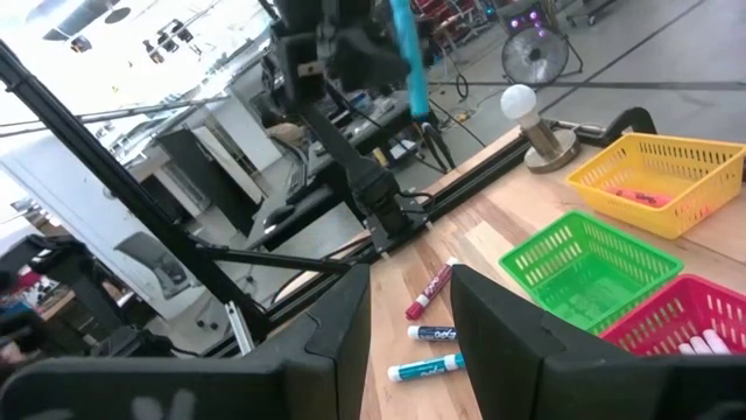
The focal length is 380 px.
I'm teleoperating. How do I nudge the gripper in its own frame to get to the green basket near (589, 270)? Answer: Right by 242 millimetres, down by 163 millimetres, forward by 294 millimetres.
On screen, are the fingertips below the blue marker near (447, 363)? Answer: No.
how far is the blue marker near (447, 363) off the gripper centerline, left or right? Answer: Right by 74 millimetres.
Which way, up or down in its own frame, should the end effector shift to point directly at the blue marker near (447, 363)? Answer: Down.
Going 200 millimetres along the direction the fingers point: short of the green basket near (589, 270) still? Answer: Yes.
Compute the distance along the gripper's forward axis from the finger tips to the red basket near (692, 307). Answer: 167 millimetres.
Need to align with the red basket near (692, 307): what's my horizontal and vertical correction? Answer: Right by 253 millimetres, down by 127 millimetres.
